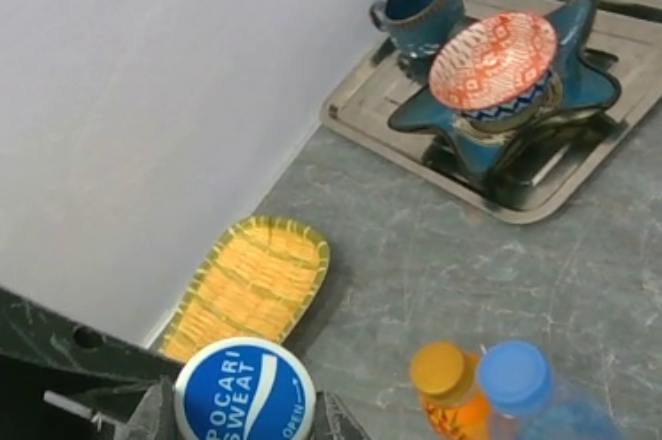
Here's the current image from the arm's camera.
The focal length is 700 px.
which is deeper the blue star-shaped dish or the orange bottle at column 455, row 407 blue star-shaped dish
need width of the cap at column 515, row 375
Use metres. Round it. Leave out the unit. 0.03
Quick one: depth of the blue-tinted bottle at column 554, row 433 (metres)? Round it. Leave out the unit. 0.34
